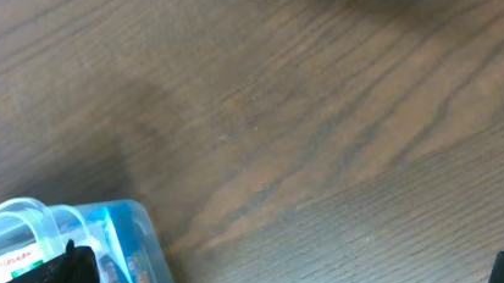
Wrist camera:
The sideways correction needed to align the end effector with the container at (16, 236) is 156 mm left.
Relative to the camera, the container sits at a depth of 220 mm.
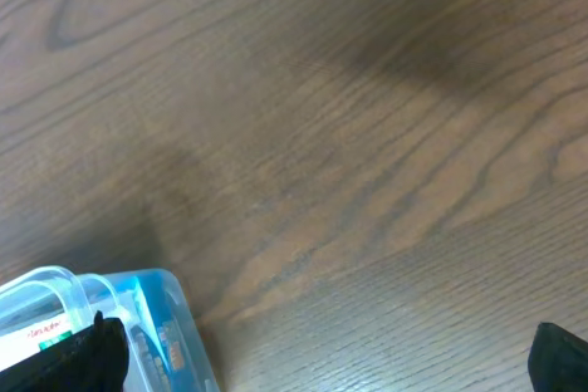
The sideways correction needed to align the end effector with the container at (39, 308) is 158 mm left.
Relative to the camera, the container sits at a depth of 220 mm.
